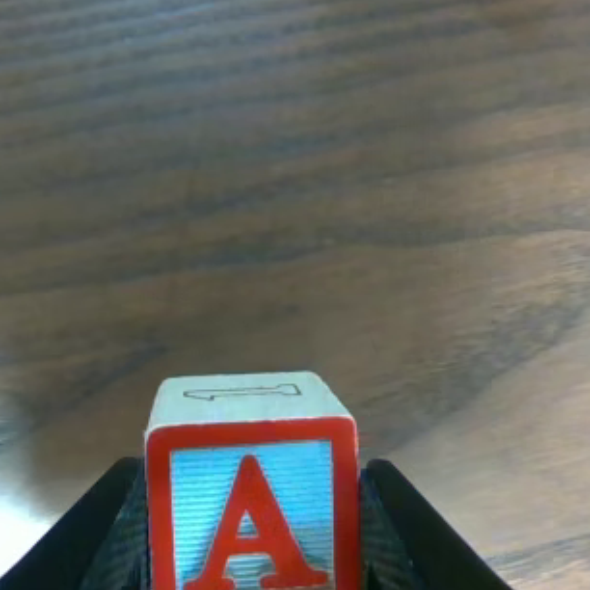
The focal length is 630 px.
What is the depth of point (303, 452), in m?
0.083
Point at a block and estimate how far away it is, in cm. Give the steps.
Position in the image: (251, 432)
Opposite edges: (150, 497), (358, 493)
Span in the image = √((358 − 150)² + (497 − 493)²) = 208 px
Physical span ≈ 2.8 cm
Depth = focal length × physical span ÷ span in the image = 630 × 2.8 ÷ 208 = 8.5 cm
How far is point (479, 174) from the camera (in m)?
0.119
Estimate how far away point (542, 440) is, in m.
0.122
